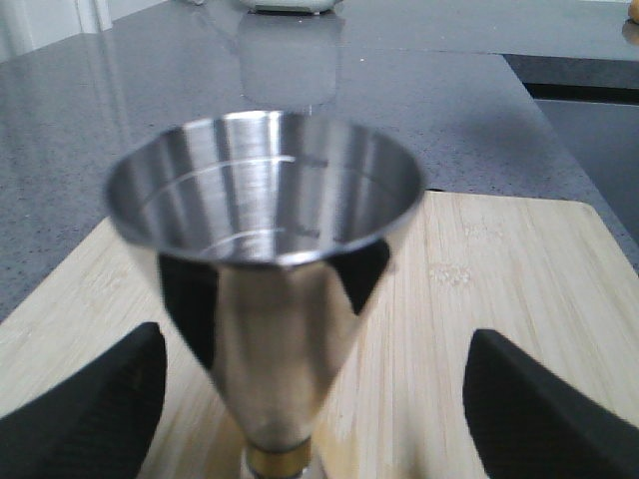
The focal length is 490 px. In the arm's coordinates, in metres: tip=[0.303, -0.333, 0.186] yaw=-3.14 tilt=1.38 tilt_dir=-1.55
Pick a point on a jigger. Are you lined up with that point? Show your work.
Jigger: pixel (263, 220)
Spot straight below the gripper: (318, 359)
Offset right in the image ≈ -0.010 m
Offset up in the image ≈ 0.002 m
Image right, in the arm's axes = (cos(yaw), sin(yaw)) = (cos(-3.14), sin(-3.14)) = (-1.000, -0.002)
Image up, in the arm's axes = (-sin(yaw), cos(yaw)) = (0.002, -1.000)
Move = offset right × image right + offset up × image up = -0.010 × (-1.000, -0.002) + 0.002 × (0.002, -1.000) = (0.010, -0.002) m
Goal = tip + move = (0.303, -0.333) + (0.010, -0.002) = (0.313, -0.335) m
Length of the move = √(0.010² + (-0.002)²) = 0.010 m
Lined up (within 0.02 m)? 0.010 < 0.02, so yes
